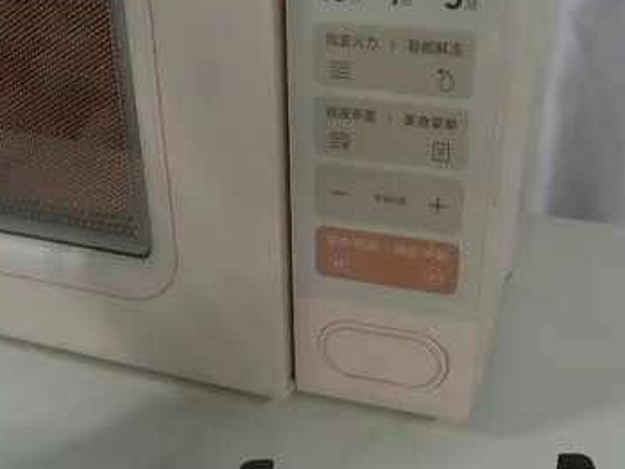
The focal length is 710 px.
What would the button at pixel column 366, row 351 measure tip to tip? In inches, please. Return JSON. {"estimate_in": 2.2}
